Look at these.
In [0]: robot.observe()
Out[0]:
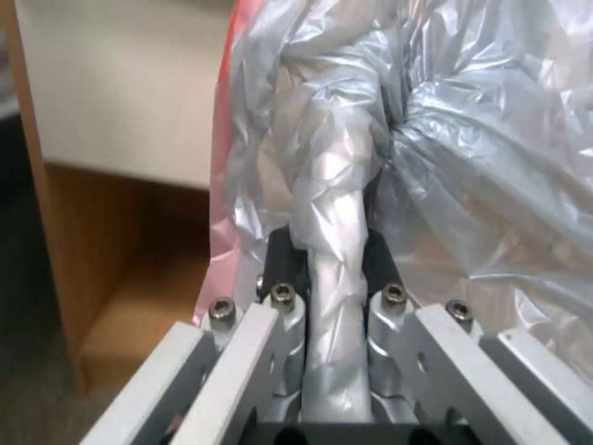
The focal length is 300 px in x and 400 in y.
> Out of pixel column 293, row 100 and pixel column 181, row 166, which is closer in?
pixel column 293, row 100
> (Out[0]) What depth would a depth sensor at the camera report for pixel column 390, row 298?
around 9.5 cm
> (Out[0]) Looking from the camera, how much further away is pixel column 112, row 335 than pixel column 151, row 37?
around 15.9 cm
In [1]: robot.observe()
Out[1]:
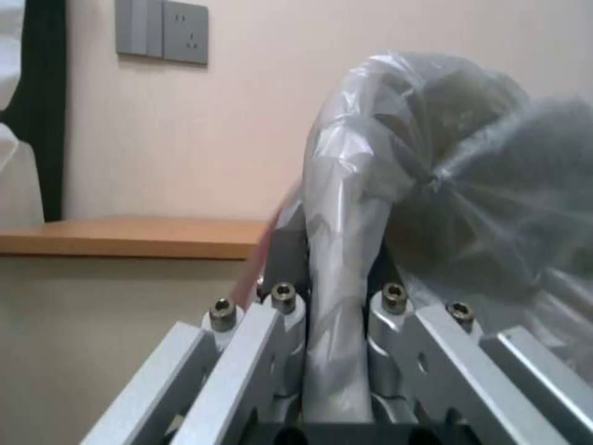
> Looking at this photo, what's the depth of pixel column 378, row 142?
around 11.6 cm
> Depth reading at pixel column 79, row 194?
around 56.9 cm
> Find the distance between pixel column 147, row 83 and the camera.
around 59.1 cm
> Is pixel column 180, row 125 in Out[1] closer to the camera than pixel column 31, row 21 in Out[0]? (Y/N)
N
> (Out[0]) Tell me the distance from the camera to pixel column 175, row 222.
around 60.3 cm
